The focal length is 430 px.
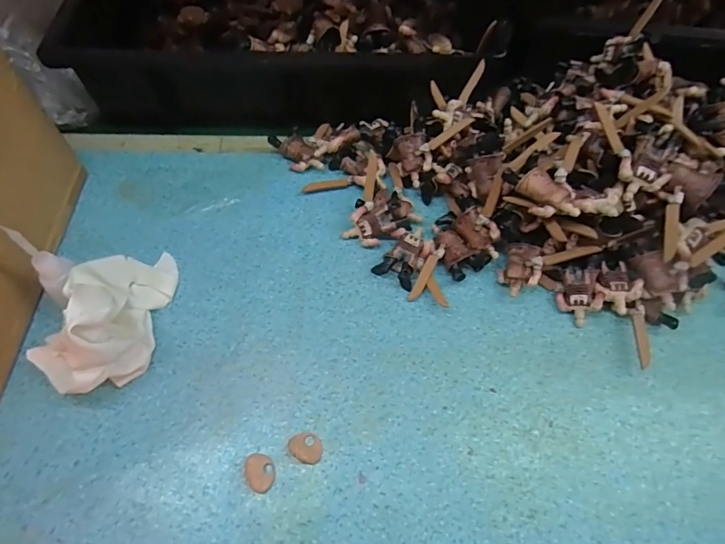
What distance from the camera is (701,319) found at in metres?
0.37

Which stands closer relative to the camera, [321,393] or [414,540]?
[414,540]

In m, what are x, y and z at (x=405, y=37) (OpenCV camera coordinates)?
(0.045, -0.241, 0.445)

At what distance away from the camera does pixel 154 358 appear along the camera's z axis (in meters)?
0.34

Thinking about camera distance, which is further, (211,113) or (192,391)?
(211,113)

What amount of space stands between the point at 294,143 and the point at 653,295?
34.6cm

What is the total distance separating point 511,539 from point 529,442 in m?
0.07

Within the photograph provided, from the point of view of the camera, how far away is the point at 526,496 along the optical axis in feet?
0.99

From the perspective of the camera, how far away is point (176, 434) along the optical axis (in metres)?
0.31

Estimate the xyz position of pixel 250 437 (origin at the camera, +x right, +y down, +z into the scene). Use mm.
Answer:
(-81, 120, 312)

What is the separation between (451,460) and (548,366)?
111mm

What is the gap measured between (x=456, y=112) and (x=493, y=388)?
0.24 m

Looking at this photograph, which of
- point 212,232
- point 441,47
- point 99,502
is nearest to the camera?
point 99,502

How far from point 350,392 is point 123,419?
0.548 ft

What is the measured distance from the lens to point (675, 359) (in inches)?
13.84

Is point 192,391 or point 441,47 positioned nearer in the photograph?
point 192,391

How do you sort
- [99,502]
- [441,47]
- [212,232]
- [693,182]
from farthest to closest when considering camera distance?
[441,47]
[212,232]
[693,182]
[99,502]

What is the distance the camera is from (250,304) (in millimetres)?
364

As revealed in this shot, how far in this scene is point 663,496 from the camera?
0.30m

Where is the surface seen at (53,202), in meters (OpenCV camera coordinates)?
(-0.266, -0.059, 0.372)

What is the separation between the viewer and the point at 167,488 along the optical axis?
0.957 feet

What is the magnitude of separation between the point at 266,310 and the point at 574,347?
256 millimetres

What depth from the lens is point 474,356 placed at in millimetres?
350
